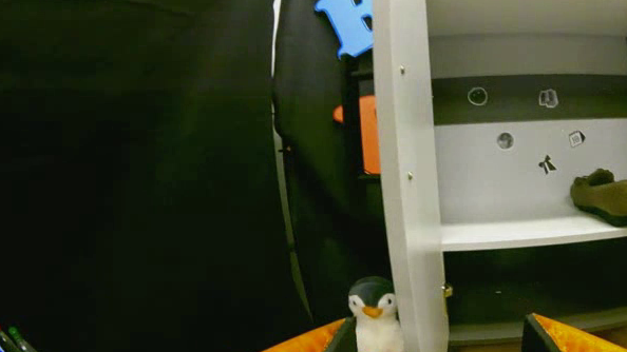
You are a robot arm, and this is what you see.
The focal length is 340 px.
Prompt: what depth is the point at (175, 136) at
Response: Around 79.2 centimetres.

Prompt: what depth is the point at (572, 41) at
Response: Around 51.6 centimetres.

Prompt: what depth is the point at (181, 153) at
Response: Around 80.7 centimetres.

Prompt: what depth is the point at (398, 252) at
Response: Around 23.4 centimetres.

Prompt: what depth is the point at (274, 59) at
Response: Around 107.0 centimetres.

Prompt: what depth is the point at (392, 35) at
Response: Around 22.2 centimetres.

